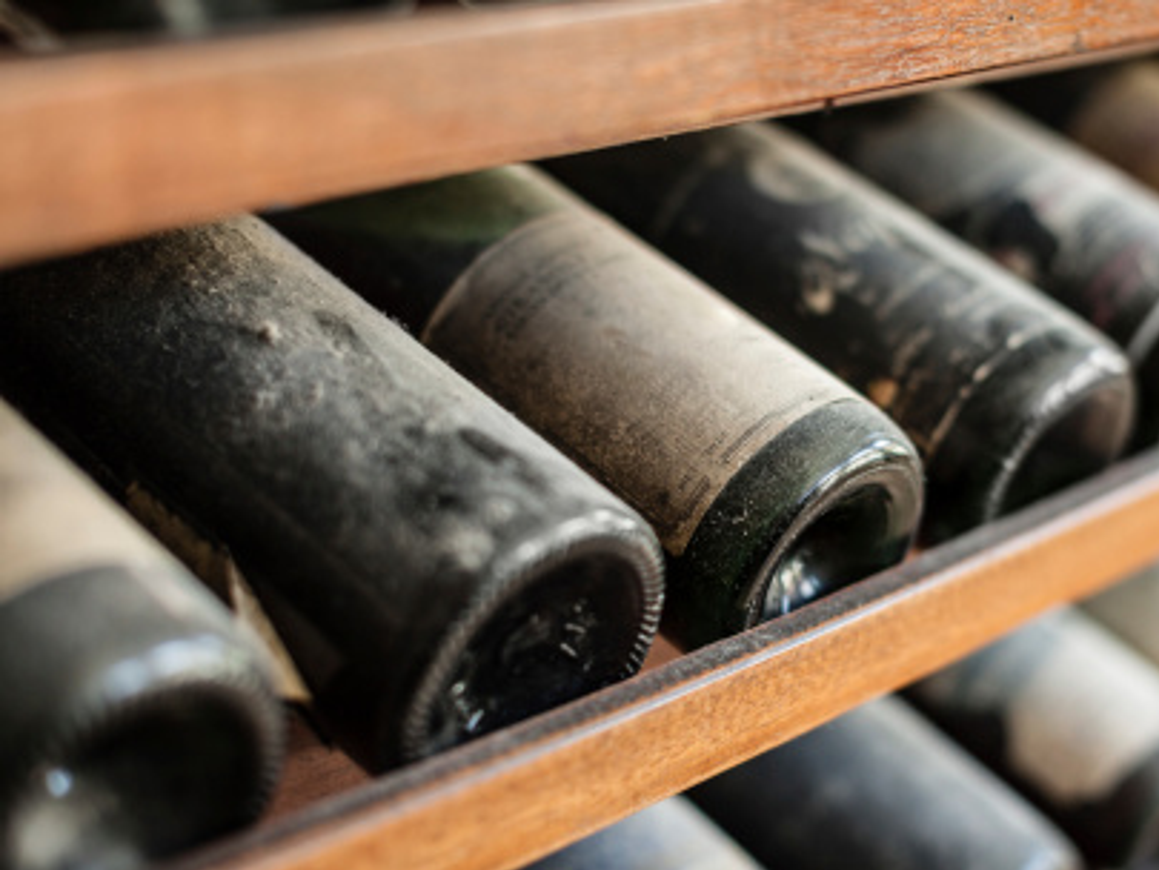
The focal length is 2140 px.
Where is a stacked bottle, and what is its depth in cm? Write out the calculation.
Location: (642, 384)
Edges: (367, 196), (894, 562)
Size in the image = sqrt((894 - 367)^2 + (562 - 196)^2) = 642 px
True size: about 18.6 cm
Depth = focal length * true size / size in the image = 2140 * 18.6 / 642 = 62.0 cm
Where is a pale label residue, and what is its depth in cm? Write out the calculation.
Location: (625, 364)
Edges: (465, 279), (768, 439)
Size in the image = sqrt((768 - 465)^2 + (439 - 279)^2) = 343 px
True size: about 9.9 cm
Depth = focal length * true size / size in the image = 2140 * 9.9 / 343 = 61.8 cm
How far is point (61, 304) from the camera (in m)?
0.568
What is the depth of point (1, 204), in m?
0.443
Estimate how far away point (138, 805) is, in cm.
51.3
